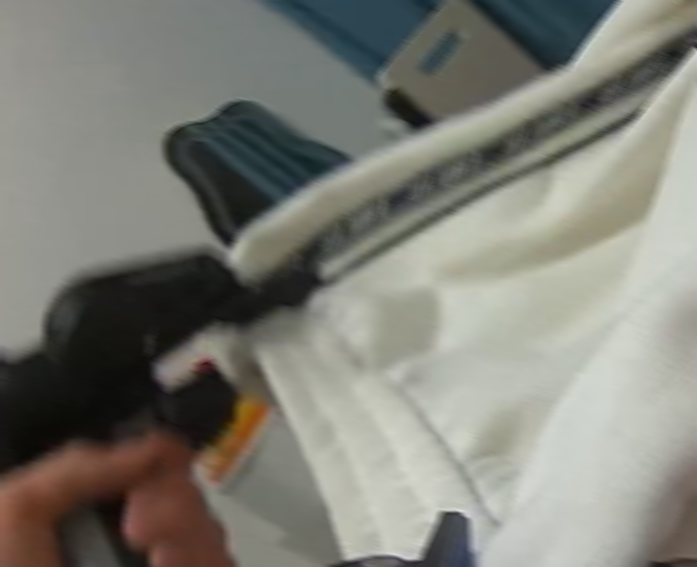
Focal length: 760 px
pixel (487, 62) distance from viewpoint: 141 cm
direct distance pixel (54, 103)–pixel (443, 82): 102 cm
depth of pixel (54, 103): 178 cm
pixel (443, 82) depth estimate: 134 cm
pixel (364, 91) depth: 212 cm
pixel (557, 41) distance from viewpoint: 177 cm
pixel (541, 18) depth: 175 cm
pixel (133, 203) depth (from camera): 174 cm
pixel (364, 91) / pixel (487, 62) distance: 76 cm
